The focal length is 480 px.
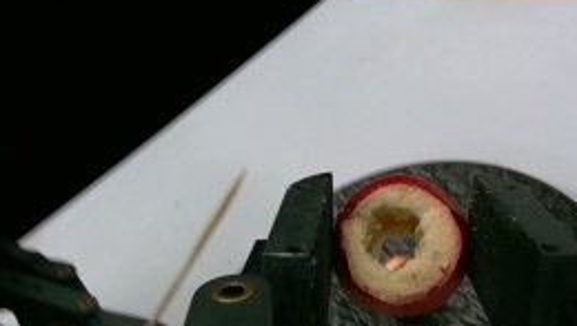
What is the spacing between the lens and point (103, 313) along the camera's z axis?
244mm

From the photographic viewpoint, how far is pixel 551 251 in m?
0.067

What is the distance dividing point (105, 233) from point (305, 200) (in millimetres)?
408

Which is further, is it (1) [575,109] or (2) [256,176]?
(2) [256,176]

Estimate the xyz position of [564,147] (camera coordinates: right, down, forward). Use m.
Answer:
(0.157, -0.009, 0.255)

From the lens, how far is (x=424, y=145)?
32.2 cm

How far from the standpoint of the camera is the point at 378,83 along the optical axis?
41.4 cm

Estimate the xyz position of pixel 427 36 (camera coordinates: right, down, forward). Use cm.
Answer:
(12.7, -11.6, 43.1)

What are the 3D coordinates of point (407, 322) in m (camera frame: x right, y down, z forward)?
(0.056, 0.076, 0.220)

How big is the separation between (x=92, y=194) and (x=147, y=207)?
0.382 feet

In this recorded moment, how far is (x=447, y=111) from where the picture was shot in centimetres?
33.5

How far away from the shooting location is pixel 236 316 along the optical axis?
65mm

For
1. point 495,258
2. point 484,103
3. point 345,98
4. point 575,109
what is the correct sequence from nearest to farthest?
point 495,258, point 575,109, point 484,103, point 345,98

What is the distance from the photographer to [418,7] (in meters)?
0.483

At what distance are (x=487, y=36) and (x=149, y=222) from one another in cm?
32.7

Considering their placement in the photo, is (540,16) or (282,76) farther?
(282,76)

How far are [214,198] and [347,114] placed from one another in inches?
5.17

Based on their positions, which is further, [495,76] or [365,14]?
[365,14]

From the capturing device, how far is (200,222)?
39.7 centimetres

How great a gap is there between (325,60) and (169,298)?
28.4 centimetres

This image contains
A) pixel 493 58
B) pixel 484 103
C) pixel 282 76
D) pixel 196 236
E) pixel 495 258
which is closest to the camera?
pixel 495 258

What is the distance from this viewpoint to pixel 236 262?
33.5 cm

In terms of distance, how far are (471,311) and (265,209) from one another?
0.190 meters
